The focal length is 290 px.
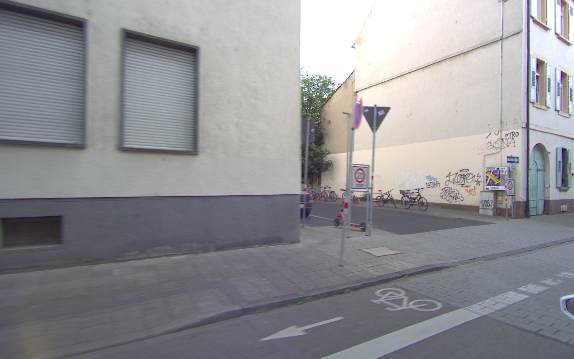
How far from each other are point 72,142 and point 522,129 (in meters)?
16.5

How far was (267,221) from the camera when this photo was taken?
6.63 m

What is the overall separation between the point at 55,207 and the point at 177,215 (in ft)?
6.11

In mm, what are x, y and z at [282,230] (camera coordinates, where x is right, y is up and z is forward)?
(-148, -1078, 6828)

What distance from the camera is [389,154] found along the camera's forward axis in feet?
62.9

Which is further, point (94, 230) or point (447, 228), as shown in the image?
point (447, 228)

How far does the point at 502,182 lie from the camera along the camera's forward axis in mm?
12700

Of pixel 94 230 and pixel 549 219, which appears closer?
pixel 94 230

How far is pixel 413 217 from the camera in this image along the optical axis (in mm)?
11693

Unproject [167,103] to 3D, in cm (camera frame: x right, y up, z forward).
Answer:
(-234, 144, 566)

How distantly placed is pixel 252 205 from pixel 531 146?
49.4ft

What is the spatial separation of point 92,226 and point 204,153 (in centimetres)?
227

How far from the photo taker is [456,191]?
50.6ft

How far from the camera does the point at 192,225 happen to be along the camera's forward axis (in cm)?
579

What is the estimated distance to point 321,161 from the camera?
23.6m

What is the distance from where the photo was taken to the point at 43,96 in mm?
4709

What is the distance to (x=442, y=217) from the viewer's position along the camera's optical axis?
11.8 m

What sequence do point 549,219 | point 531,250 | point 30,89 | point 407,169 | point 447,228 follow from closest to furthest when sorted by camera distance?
point 30,89, point 531,250, point 447,228, point 549,219, point 407,169

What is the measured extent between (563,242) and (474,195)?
6760 mm

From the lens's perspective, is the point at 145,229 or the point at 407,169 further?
the point at 407,169

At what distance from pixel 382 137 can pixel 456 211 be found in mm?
7425

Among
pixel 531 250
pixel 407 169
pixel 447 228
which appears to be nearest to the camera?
pixel 531 250

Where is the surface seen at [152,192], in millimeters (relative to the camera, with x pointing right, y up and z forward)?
(-2520, -196, 5435)
